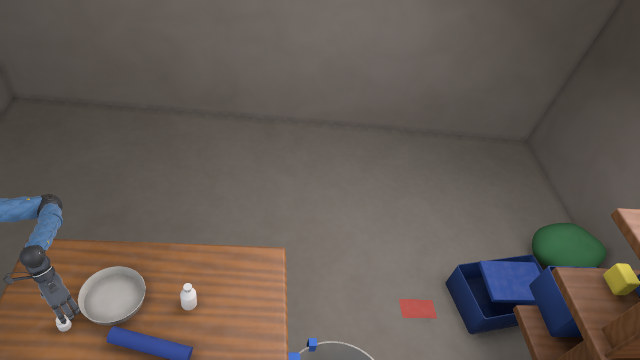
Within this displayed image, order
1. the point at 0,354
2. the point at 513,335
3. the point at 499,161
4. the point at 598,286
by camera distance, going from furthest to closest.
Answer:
the point at 499,161, the point at 513,335, the point at 598,286, the point at 0,354

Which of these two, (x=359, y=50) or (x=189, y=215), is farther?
(x=359, y=50)

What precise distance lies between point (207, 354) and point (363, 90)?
2602 mm

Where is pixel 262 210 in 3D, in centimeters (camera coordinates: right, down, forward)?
(-41.1, 21.8, 316.1)

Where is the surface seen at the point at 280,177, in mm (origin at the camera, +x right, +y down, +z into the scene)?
(-304, -19, 3408)

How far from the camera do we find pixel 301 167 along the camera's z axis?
3521 millimetres

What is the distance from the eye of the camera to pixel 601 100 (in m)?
3.393

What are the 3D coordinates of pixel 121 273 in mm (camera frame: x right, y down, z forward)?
(-813, 383, 1811)

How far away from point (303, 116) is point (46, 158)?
198.1 centimetres

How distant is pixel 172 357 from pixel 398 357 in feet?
4.804

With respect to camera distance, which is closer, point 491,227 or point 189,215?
point 189,215

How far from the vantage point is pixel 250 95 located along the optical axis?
3.660 metres

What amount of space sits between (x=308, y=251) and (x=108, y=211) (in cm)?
135.5

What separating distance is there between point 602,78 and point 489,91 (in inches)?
32.32

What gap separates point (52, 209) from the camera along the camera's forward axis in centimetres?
161.3

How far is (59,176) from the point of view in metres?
3.061

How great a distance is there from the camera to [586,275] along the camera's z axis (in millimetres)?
2069

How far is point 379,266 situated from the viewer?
3.005 m

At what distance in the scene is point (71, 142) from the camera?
10.792 ft

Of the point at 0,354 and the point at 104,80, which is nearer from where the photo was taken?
the point at 0,354

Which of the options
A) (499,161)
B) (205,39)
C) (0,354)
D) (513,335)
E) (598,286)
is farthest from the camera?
(499,161)

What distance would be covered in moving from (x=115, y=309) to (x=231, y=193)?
1567 mm

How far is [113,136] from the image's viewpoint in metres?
3.403
